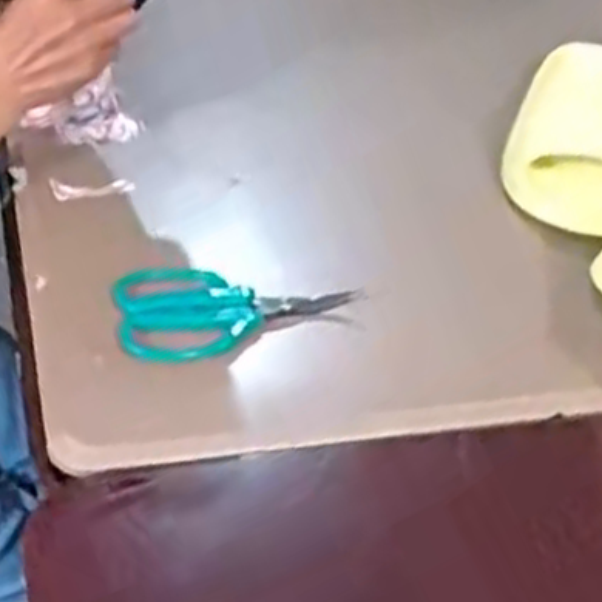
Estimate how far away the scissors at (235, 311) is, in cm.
68.9
